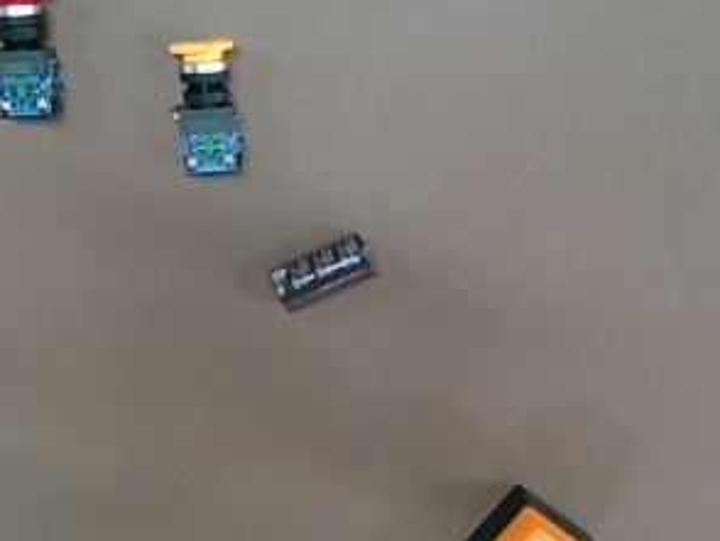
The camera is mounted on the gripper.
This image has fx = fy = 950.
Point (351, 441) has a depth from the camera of 0.64m.
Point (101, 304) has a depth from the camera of 0.61m.
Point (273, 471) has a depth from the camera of 0.65m.
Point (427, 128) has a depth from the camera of 0.59m.
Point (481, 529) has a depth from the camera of 0.66m.
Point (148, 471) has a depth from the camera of 0.65m.
